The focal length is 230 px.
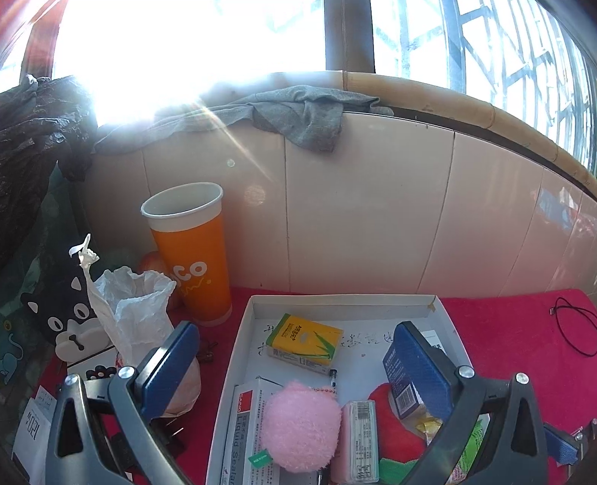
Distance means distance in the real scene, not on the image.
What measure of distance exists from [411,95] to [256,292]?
0.343 m

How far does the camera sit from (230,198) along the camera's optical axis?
276mm

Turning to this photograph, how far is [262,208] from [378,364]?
0.232 m

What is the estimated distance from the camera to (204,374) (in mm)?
217

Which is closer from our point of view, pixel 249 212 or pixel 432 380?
pixel 432 380

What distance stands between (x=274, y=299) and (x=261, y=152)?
0.570 ft

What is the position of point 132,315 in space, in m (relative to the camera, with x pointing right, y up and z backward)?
(-0.119, -0.051, -0.130)

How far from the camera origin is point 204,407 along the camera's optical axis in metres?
0.183

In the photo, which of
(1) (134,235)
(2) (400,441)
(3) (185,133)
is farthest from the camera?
(1) (134,235)

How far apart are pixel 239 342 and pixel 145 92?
1.421 feet

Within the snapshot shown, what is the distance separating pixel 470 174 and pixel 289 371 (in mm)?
321

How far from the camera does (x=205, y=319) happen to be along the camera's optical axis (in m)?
0.268

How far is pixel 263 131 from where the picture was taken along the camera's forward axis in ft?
0.762

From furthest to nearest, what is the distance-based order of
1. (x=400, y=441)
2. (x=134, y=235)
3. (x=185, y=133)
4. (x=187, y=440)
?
1. (x=134, y=235)
2. (x=185, y=133)
3. (x=187, y=440)
4. (x=400, y=441)

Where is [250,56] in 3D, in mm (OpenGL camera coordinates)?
(-86, 347, -325)

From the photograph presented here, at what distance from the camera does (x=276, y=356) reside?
237mm

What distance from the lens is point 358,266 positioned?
30.8cm

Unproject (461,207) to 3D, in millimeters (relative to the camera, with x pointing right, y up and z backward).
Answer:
(211, 48, -248)

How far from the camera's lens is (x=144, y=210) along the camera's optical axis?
0.194 meters

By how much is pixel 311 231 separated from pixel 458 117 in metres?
0.255

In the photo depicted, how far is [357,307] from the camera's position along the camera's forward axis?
0.284 metres

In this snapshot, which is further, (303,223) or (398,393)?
(303,223)

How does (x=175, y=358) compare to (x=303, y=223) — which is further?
(x=303, y=223)
